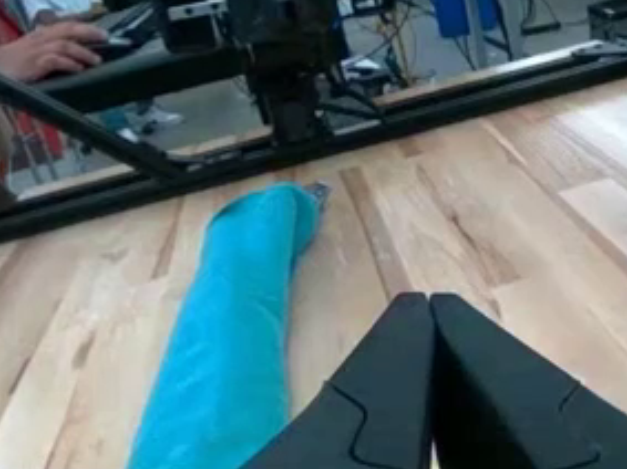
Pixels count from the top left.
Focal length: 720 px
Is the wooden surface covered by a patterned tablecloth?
No, it is bare.
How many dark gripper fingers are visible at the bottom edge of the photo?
Two dark gripper fingers are visible.
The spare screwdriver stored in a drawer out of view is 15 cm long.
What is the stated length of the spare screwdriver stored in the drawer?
15 cm
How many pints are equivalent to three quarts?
Three quarts are equivalent to six pints.
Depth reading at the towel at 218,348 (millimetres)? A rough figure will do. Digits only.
387
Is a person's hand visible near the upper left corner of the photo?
Yes, a hand is visible.
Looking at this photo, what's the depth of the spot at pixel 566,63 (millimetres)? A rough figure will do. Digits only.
836
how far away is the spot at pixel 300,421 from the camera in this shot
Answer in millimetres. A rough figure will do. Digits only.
66
